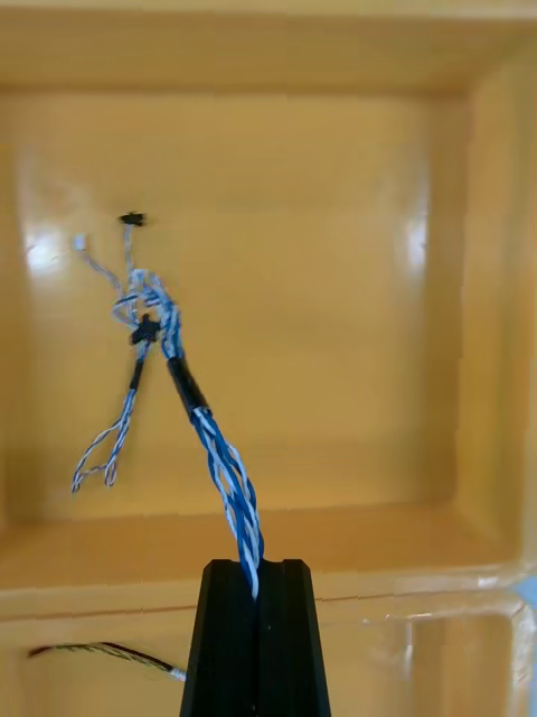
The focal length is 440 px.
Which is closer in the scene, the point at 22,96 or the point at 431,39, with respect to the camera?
the point at 431,39

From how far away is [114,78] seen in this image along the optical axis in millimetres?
249

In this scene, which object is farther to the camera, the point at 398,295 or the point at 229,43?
the point at 398,295

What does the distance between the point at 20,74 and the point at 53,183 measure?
0.057 m

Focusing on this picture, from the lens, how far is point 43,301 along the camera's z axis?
0.270 metres

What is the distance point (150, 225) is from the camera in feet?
0.882

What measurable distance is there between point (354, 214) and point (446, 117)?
0.275 ft

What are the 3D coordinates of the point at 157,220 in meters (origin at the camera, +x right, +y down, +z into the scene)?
(-0.062, -0.084, 0.269)

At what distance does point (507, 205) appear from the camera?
0.252m

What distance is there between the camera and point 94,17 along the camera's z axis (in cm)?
20.0

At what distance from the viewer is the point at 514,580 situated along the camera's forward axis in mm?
242

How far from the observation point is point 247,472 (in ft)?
0.961

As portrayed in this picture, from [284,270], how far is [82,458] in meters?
0.177

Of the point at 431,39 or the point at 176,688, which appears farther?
the point at 176,688

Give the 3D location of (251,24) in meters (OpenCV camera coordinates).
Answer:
(-0.004, -0.159, 0.208)

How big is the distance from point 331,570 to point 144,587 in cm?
10.0

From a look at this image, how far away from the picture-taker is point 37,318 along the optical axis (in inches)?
10.67
